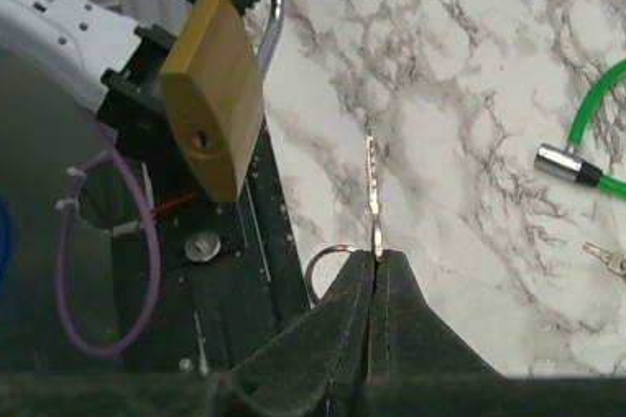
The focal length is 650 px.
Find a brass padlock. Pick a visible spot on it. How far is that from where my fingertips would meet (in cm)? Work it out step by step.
Where the fingertips would meet: pixel (380, 264), depth: about 14.9 cm
Brass padlock: pixel (211, 76), depth: about 19.6 cm
Ahead = object depth - fingertip depth = 19.6 - 14.9 = 4.7 cm
Right of the fingertips: about -5.4 cm
Down from the fingertips: about -5.1 cm
Distance = sqrt(ahead^2 + right^2 + down^2) = sqrt(4.7^2 + (-5.4)^2 + (-5.1)^2) = 8.8 cm
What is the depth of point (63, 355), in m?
0.508
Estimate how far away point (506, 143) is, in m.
0.598
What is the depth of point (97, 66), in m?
0.452
